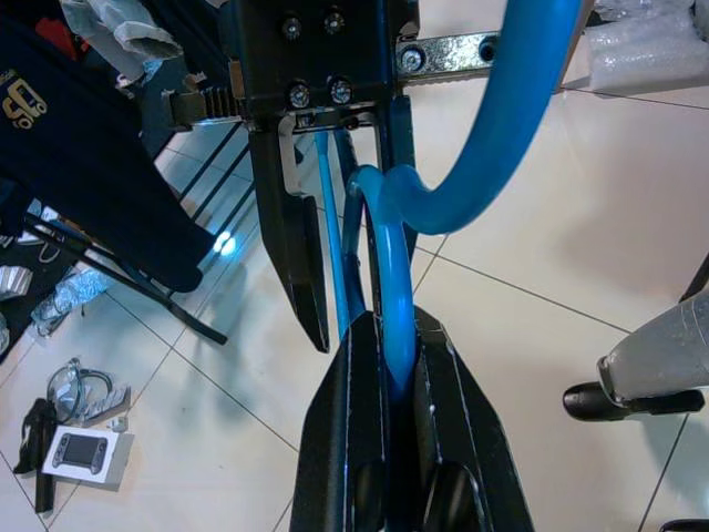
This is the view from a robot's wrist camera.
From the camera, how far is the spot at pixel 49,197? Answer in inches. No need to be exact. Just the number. 33
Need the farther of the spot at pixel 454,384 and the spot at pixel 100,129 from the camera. spot at pixel 100,129
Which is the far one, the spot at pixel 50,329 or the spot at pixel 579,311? spot at pixel 50,329
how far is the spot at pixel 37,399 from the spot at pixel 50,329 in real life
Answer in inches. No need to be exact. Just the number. 9
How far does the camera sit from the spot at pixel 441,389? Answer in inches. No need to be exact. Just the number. 3
